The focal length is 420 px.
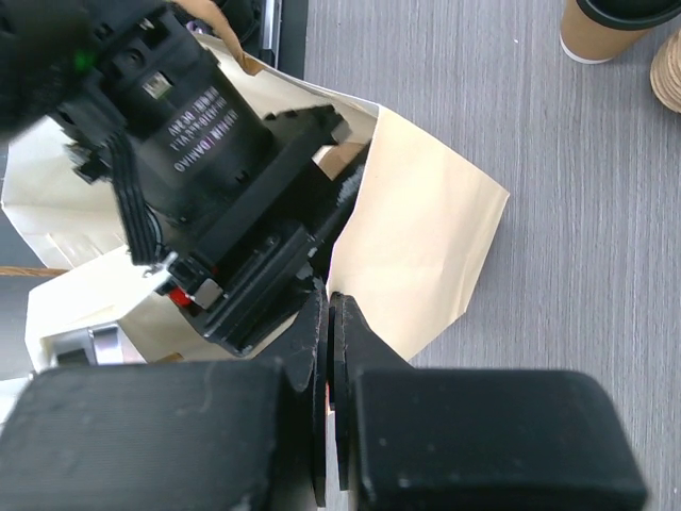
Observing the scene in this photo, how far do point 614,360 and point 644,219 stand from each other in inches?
5.21

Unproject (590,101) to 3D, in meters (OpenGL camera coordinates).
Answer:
(0.234, 0.145, -0.390)

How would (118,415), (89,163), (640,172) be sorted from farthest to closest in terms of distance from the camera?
(640,172), (89,163), (118,415)

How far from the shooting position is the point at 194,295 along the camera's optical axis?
14.3 cm

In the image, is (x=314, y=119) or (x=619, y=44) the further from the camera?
(x=619, y=44)

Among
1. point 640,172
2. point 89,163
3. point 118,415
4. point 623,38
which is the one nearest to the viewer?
point 118,415

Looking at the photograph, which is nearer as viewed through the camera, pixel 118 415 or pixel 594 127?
pixel 118 415

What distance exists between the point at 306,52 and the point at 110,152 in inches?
14.55

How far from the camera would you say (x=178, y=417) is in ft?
0.108

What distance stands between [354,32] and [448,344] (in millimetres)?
341

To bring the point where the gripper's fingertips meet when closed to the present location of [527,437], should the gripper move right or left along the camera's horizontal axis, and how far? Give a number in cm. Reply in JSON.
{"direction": "right", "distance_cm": 1.7}

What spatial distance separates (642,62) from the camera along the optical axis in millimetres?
381

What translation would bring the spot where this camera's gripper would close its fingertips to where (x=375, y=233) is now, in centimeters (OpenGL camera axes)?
(1.6, 2.6, -1.2)

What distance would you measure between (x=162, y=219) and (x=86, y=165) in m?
0.032

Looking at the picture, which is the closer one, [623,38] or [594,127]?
[623,38]

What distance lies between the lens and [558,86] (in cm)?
39.6

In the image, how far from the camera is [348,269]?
0.154 meters

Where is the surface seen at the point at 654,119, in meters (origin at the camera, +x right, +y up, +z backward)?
(0.287, 0.124, -0.378)

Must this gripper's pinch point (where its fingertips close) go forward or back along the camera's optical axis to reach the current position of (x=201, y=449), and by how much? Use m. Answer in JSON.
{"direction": "back", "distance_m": 0.115}

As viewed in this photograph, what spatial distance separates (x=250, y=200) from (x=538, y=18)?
1.306 ft

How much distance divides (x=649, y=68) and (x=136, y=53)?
1.447 feet

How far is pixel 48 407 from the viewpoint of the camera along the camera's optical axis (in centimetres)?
3.3

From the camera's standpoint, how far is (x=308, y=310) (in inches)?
4.91

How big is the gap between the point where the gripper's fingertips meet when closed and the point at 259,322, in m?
0.029

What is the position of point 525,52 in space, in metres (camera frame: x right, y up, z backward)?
(0.179, 0.198, -0.404)

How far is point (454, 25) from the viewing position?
1.375 ft

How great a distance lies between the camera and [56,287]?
177mm
